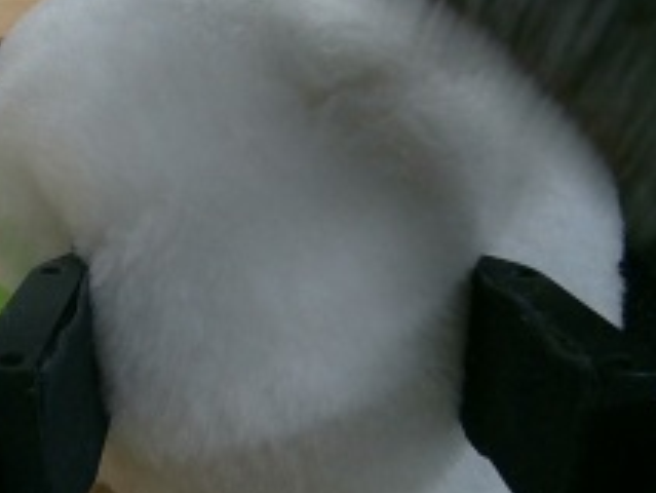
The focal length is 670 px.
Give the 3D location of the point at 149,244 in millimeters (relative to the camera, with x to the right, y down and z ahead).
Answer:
(-27, 0, 99)

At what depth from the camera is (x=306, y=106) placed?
0.356 feet

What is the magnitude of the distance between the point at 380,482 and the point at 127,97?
77 millimetres

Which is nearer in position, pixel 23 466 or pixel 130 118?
pixel 23 466

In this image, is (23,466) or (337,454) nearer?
(23,466)

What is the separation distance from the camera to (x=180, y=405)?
0.101 metres

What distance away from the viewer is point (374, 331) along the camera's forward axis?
108 millimetres

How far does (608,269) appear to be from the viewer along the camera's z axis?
123mm

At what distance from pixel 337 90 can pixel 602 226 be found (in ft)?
0.165

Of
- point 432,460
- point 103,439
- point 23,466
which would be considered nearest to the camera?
point 23,466

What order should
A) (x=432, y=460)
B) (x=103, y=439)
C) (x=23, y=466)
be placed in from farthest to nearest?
(x=432, y=460) → (x=103, y=439) → (x=23, y=466)

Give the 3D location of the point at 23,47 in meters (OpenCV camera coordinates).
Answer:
(-0.049, -0.032, 0.102)

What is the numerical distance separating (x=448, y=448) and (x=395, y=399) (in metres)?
0.014

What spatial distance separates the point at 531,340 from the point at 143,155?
6.5 cm

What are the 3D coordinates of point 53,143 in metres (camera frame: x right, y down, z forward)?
(-0.046, -0.018, 0.109)

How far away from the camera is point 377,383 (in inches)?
4.26

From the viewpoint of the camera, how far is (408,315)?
0.334 feet

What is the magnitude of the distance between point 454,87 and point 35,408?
0.079 m

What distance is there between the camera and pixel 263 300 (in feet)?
0.345

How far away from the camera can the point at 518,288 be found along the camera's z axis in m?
0.090

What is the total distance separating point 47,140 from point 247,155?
34 mm

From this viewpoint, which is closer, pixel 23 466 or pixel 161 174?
pixel 23 466

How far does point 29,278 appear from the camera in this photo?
0.087 metres
